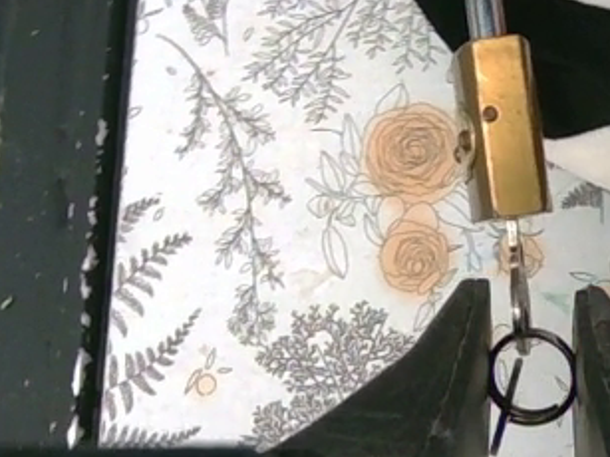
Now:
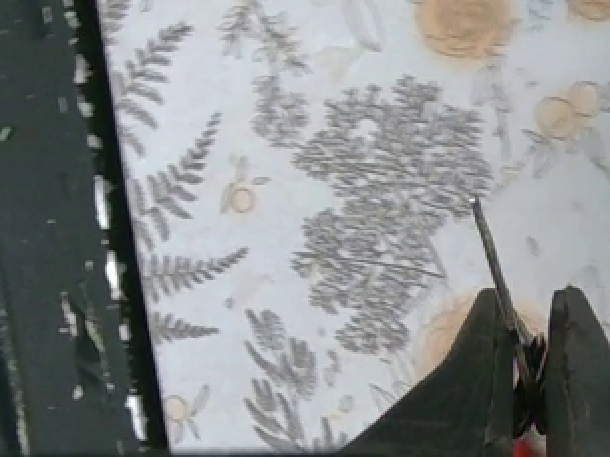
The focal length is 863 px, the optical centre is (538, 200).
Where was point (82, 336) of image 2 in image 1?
out of view
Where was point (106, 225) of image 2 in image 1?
[77, 392]
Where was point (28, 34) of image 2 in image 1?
[51, 224]
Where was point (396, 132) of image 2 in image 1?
[347, 344]
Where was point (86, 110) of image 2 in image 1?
[85, 292]
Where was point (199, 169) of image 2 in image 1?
[173, 354]
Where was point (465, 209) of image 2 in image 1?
hidden
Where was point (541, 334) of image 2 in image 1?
on the gripper
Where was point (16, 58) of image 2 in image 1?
[35, 242]
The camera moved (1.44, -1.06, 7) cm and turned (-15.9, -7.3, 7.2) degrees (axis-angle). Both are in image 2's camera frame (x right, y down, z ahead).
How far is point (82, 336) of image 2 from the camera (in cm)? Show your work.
In image 1: out of view, so can't triangulate
Depth by eye ≈ 27.8 cm
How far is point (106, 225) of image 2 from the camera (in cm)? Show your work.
In image 1: (77, 392)
Lens distortion: small
Without the rotation = (77, 392) rotated by (15.9, 7.3, -7.2) degrees = (232, 191)
Parallax in x = 232 − 106 = 126 px
Pixels from centre = 232 − 538 = -306 px
Depth = (focal length × move right − pixels from centre × move ahead) ÷ parallax = (863 × 1.44 − (-306) × 7) ÷ 126 = (1242.72 − (-2142)) ÷ 126 = 3384.72 ÷ 126 = 26.9 cm
